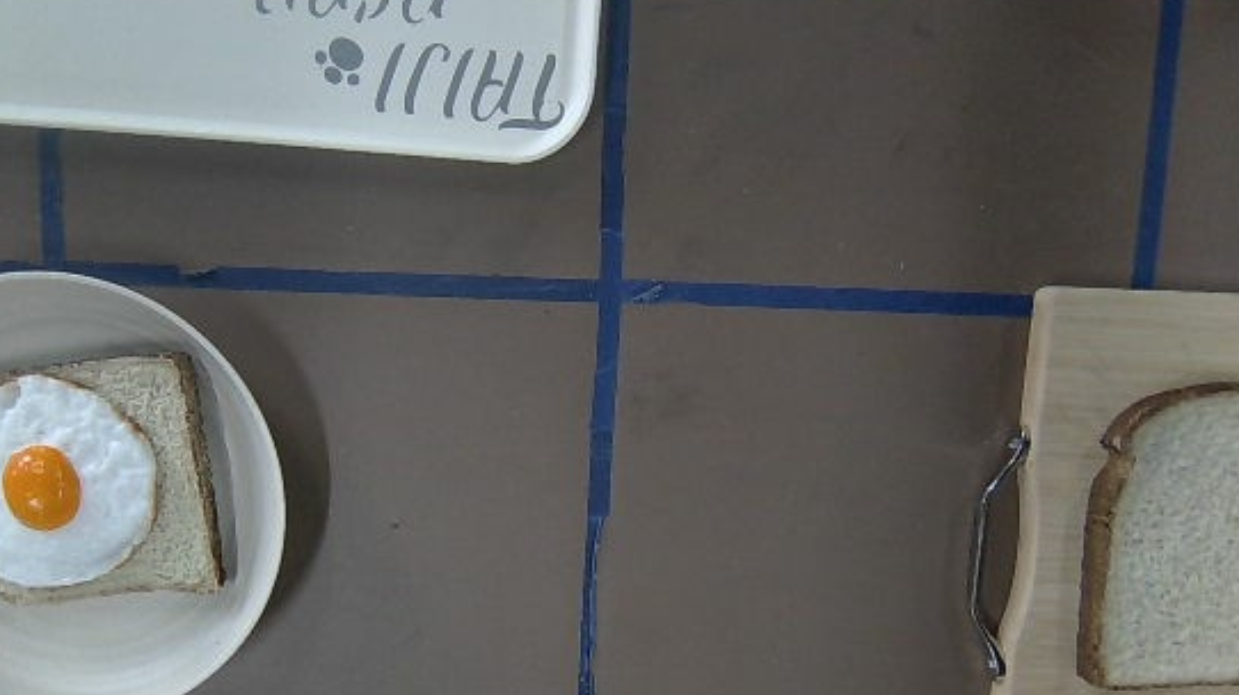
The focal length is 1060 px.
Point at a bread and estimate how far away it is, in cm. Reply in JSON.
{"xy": [152, 387], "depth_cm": 45.7}
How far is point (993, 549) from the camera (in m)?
0.491
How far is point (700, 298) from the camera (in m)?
0.471
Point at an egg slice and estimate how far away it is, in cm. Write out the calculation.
Pixel: (44, 469)
Edges: (48, 378), (48, 586)
Size in pixels = 586 - 378 = 208 px
Actual size ~ 9.1 cm
Depth = focal length * actual size / size in pixels = 1060 * 9.1 / 208 = 46.4 cm
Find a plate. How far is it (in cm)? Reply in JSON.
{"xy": [90, 661], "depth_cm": 48.8}
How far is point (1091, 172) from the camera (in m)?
0.464
